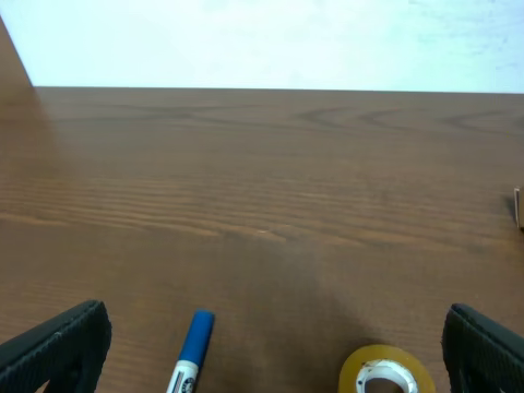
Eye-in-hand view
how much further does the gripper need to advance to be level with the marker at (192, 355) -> Approx. 9.1 cm.
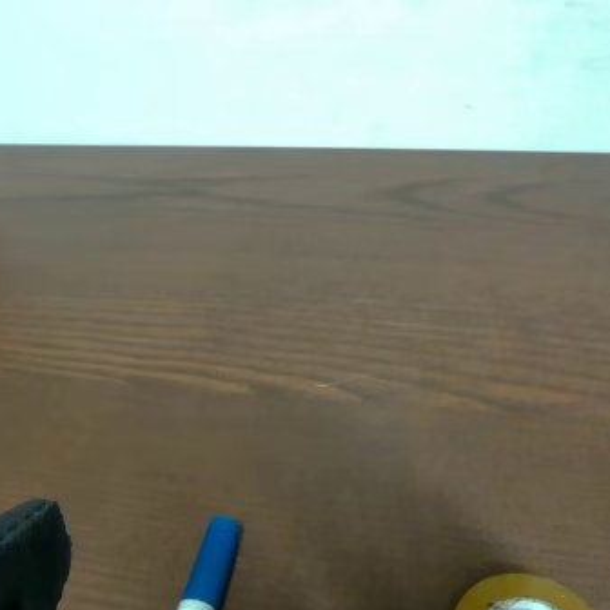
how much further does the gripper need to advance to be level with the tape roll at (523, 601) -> Approx. 8.1 cm.
